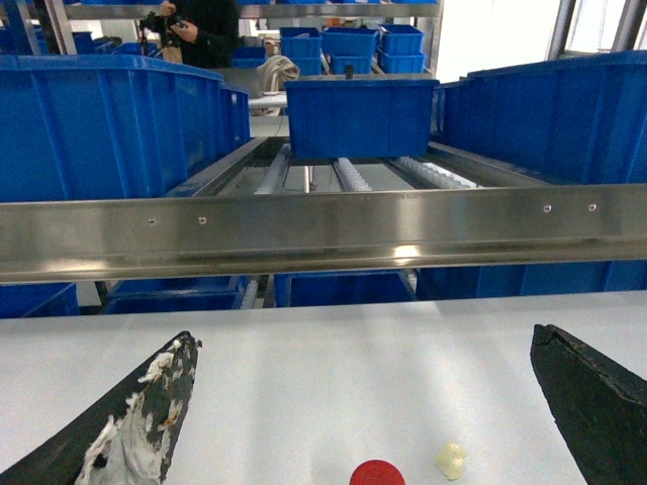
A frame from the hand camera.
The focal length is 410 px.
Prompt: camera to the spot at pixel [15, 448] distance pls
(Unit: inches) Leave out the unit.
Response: 15.1

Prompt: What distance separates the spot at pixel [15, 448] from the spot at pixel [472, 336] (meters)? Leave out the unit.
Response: 0.503

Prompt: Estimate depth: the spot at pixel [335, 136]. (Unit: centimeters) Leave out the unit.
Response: 94.0

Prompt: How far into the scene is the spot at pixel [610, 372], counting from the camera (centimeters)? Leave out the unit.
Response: 7.8

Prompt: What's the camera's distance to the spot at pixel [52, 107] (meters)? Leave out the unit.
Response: 0.420

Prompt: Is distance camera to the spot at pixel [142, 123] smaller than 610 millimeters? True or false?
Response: True.

